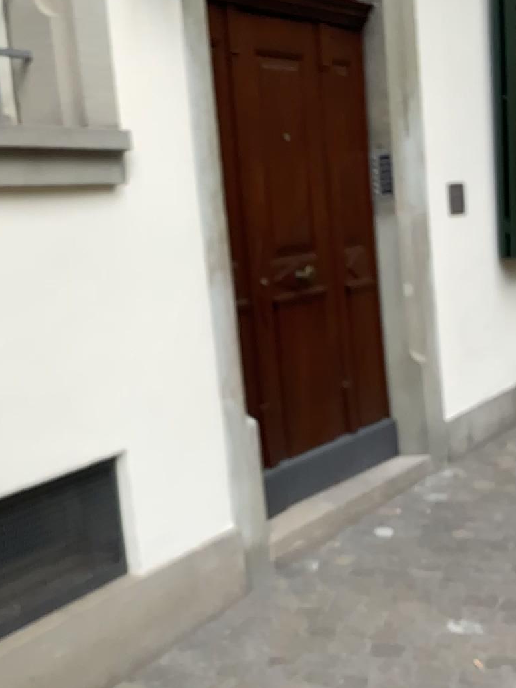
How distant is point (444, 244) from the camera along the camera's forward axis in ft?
16.3

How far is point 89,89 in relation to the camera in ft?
9.86

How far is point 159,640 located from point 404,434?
2.01 metres

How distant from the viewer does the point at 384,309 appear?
4.80 m

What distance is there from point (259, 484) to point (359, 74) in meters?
1.87

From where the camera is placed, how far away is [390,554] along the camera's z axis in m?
3.80

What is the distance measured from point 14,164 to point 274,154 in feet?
5.69

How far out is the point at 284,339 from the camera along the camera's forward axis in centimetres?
426

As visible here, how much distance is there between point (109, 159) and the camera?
119 inches

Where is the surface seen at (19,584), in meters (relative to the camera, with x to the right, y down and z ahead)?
(-0.63, 0.64, 2.81)

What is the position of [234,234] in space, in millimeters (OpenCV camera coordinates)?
(-88, -412, 4065)

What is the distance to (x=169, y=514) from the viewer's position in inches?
130

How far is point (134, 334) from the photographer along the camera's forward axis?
3.16m

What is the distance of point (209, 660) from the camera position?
119 inches

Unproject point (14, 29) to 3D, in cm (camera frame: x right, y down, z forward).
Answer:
(-67, -86, 291)
